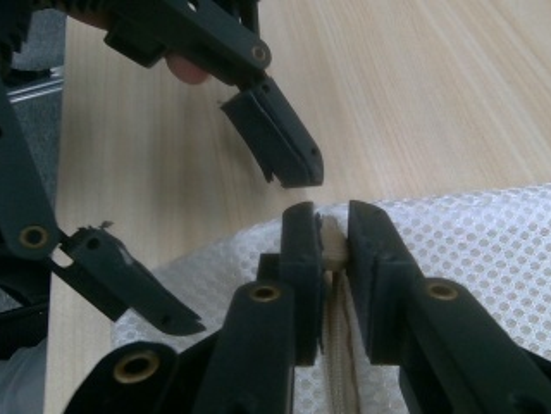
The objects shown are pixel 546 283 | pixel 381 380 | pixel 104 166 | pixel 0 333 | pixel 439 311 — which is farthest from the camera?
pixel 0 333

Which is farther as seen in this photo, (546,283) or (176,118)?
(176,118)

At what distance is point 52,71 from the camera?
1.186 metres

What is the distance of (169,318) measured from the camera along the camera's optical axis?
111 millimetres

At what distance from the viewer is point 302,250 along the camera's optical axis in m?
0.074

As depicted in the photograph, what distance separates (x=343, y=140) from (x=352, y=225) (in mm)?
80

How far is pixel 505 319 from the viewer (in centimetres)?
11.9

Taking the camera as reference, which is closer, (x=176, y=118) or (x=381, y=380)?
(x=381, y=380)

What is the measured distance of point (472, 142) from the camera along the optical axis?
0.148 m

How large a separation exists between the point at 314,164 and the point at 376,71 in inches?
2.63

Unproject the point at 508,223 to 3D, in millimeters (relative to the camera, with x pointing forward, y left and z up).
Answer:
(131, -85, -6)

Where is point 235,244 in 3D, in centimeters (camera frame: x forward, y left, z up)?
(13.5, 1.4, -1.3)

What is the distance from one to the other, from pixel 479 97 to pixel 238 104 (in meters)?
0.104

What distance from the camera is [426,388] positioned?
0.059 m

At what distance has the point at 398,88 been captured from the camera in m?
0.164

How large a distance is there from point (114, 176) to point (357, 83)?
11.7cm

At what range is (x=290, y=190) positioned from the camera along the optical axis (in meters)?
0.155

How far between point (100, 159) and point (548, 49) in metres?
0.208

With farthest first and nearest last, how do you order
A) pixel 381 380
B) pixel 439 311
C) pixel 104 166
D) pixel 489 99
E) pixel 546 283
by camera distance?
1. pixel 104 166
2. pixel 489 99
3. pixel 546 283
4. pixel 381 380
5. pixel 439 311

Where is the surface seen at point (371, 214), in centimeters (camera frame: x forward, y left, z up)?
(8.6, -2.2, -0.2)

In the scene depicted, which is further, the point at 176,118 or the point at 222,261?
the point at 176,118

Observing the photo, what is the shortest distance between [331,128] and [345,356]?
0.323 feet

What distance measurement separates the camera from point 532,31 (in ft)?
0.537
